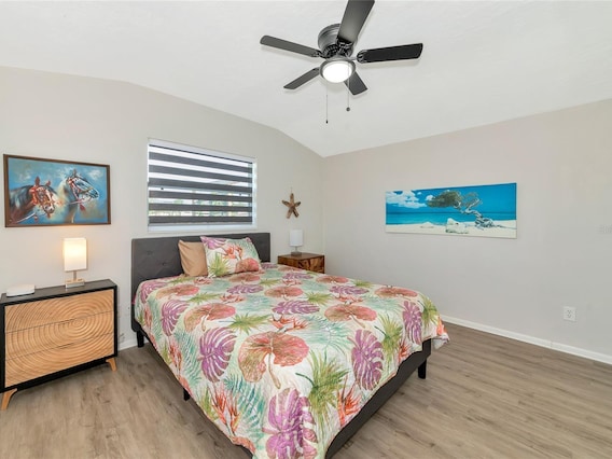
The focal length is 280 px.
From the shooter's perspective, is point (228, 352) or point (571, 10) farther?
point (571, 10)

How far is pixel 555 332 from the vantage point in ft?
9.76

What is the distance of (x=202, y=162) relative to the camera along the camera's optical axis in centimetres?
342

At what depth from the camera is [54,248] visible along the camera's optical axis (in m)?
2.34

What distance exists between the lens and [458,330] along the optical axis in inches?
134

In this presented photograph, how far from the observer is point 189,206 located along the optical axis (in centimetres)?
333

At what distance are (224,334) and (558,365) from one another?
3.05m

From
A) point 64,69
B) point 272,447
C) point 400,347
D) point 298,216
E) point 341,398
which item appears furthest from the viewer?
point 298,216

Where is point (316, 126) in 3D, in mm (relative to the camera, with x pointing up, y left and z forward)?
(1515, -136, 4058)

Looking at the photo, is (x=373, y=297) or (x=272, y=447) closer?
(x=272, y=447)

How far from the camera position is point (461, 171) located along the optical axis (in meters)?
3.49

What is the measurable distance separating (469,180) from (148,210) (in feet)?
12.3

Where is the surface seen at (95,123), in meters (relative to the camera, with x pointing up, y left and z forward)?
(1.02, 2.03, 2.54)

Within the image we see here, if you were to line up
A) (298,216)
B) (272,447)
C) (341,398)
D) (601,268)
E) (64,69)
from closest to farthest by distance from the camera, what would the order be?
1. (272,447)
2. (341,398)
3. (64,69)
4. (601,268)
5. (298,216)

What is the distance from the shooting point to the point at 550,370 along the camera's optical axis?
256 centimetres

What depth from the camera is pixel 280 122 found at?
12.9ft

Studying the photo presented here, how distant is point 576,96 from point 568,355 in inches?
98.4

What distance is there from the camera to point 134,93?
9.09ft

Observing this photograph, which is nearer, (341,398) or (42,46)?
(341,398)

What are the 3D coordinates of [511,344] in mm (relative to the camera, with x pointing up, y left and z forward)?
(-1228, -2185, 3062)

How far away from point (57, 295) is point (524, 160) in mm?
4596

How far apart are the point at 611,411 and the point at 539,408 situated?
483 mm

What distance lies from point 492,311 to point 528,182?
4.94ft
